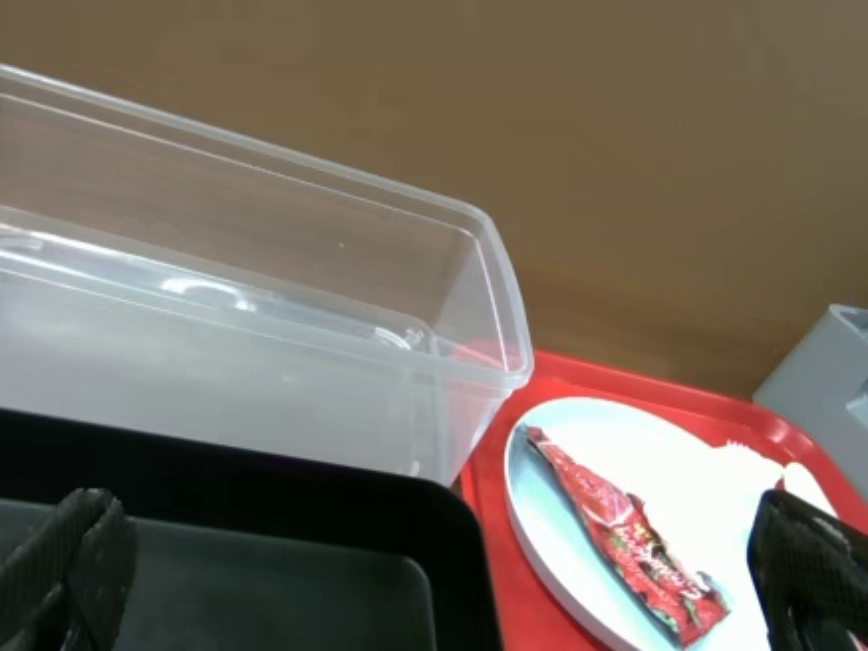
Input: Compute the x-y correction (tool frame, no approach) needed to point the gripper at the red wrapper at pixel (686,604).
[A] left by 11.7 cm, then down by 19.6 cm [B] left by 11.7 cm, then up by 19.6 cm [C] right by 11.7 cm, then up by 19.6 cm [D] right by 11.7 cm, then down by 19.6 cm
Output: D
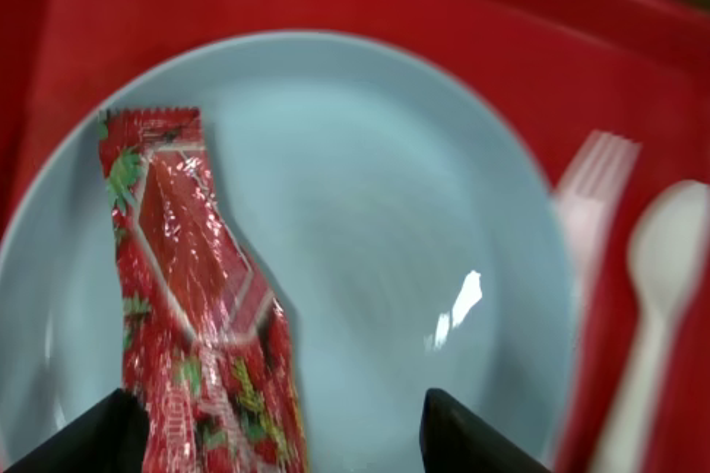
Input: Compute the x-y correction (tool frame, no approach) needed to point the gripper at the light blue bowl at pixel (386,202).
[A] right by 3.6 cm, then up by 1.2 cm [B] left by 3.6 cm, then up by 1.2 cm
Output: A
